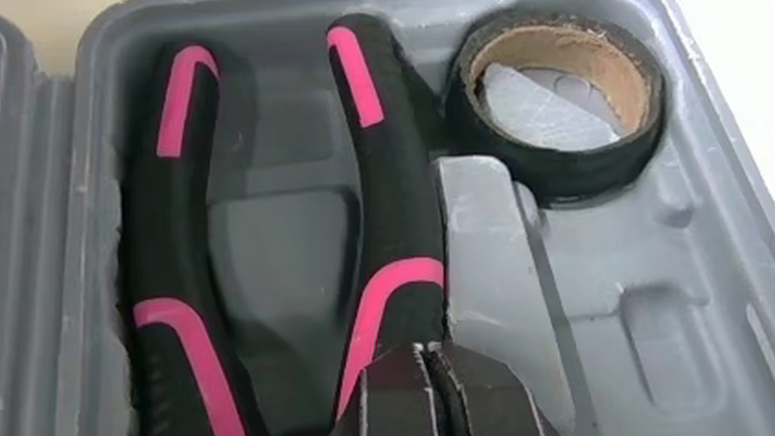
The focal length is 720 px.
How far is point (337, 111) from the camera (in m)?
0.139
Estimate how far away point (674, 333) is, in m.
0.116
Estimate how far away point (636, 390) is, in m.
0.113
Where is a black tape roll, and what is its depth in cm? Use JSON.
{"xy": [595, 50], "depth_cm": 13.7}
